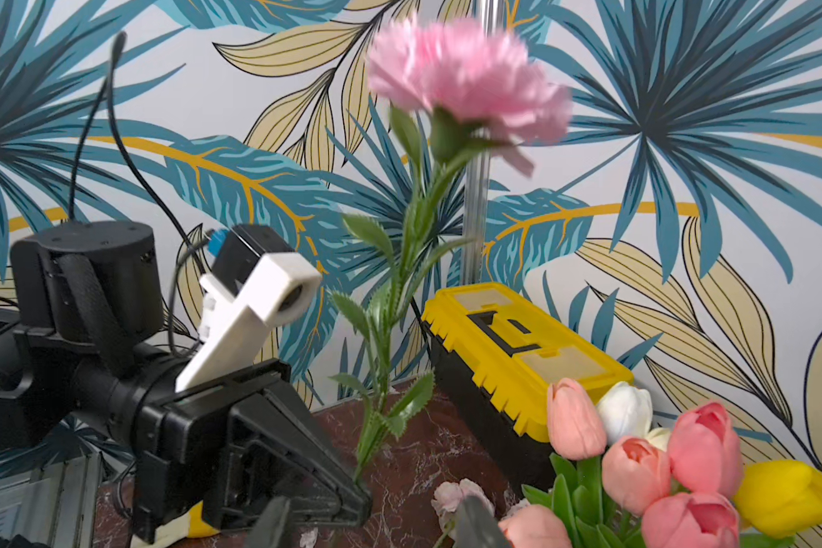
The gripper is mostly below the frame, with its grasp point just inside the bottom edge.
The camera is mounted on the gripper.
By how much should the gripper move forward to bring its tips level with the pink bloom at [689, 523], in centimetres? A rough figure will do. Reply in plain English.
Ignoring sideways offset, the pink bloom at [689, 523] is ahead of the fingertips along the approach axis by 7 centimetres.

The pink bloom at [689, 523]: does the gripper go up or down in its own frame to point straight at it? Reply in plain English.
To aim directly at the pink bloom at [689, 523], the end effector must shift, in its own frame, down.

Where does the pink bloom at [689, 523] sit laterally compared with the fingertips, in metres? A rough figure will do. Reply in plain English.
The side offset from the fingertips to the pink bloom at [689, 523] works out to 0.15 metres to the right.

